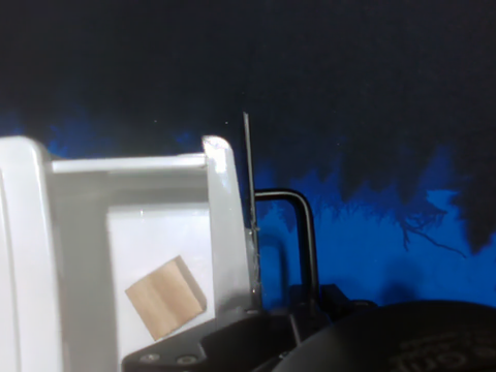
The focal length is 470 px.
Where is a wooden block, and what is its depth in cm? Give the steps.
Pixel: (165, 296)
Endpoints: (139, 316), (195, 281)
Size in the image = sqrt((195 - 139)^2 + (316 - 281)^2) = 66 px
Actual size ≈ 3.3 cm
Distance from the camera = focal length * actual size / size in the image = 470 * 3.3 / 66 = 23.5 cm
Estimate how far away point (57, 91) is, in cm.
38.1
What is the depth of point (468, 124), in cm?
37.9
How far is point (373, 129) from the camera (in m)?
0.379
